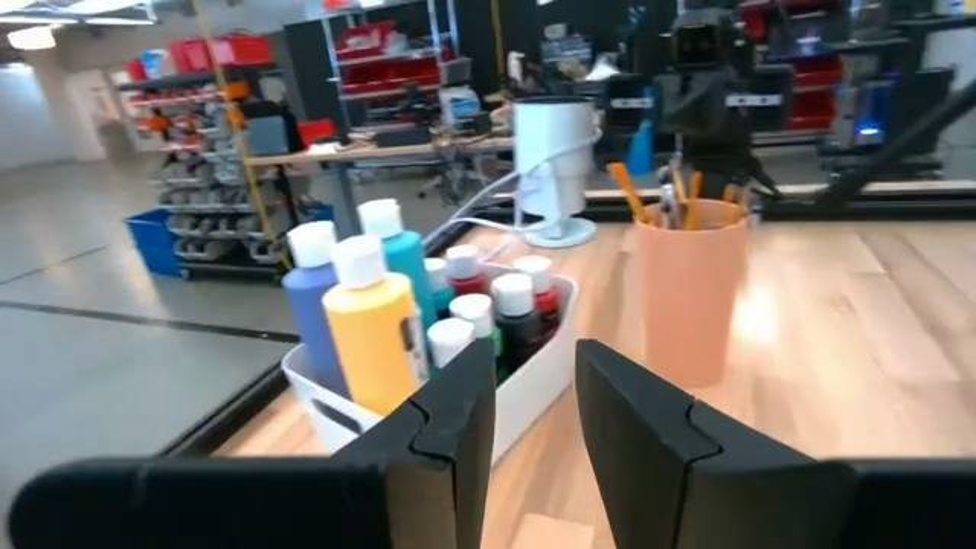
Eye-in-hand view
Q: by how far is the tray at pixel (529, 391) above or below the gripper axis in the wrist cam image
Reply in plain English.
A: The gripper's vertical error to the tray at pixel (529, 391), expressed in its own frame, is 13.6 cm down.
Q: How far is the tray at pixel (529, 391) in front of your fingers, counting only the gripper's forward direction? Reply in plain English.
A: The fingertips would draw even with the tray at pixel (529, 391) after a forward move of 20.2 cm.
